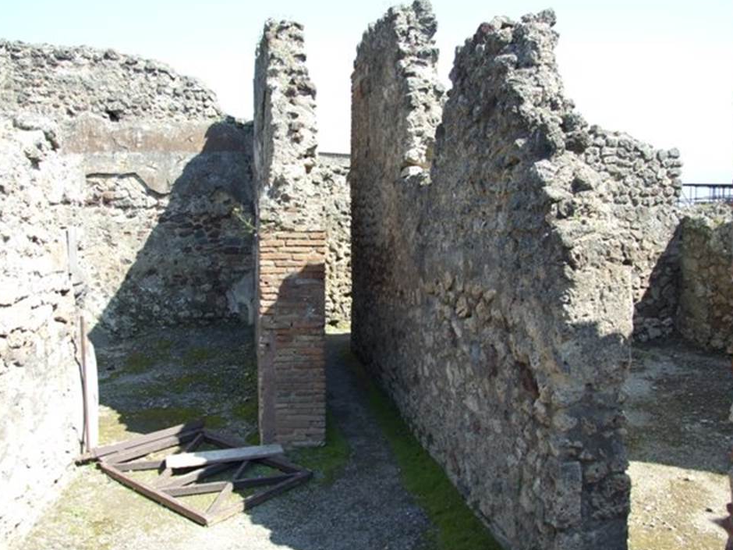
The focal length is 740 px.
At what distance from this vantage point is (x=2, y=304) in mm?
4732

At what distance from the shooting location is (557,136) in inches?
165

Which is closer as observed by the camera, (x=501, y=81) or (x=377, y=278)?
(x=501, y=81)

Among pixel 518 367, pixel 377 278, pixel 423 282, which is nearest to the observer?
pixel 518 367

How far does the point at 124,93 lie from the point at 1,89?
189cm

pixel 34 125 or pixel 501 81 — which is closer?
pixel 501 81

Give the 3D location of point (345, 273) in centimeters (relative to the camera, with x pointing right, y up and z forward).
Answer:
(-37, 3, 1286)

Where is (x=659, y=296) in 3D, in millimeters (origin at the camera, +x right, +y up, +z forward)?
(4346, -313, 11039)

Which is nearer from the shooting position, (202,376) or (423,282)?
(423,282)

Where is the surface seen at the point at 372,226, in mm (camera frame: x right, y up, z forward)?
(68, 567, 8684)

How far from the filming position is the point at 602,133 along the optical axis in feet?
35.6

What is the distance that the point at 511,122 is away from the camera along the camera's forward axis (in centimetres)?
453

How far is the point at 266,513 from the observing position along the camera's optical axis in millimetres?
5424

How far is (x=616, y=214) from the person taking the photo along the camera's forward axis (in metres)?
10.6

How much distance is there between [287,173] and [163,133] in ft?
16.9

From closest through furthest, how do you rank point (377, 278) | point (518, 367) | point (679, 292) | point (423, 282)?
point (518, 367) → point (423, 282) → point (377, 278) → point (679, 292)

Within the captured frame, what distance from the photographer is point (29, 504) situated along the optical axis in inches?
201

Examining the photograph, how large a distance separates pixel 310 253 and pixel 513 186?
2604 millimetres

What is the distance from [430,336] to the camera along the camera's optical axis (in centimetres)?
618

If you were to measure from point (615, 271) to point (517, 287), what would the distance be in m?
0.61

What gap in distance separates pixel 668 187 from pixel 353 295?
16.4ft

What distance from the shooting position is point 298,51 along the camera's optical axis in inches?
314

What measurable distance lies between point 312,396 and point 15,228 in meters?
2.84
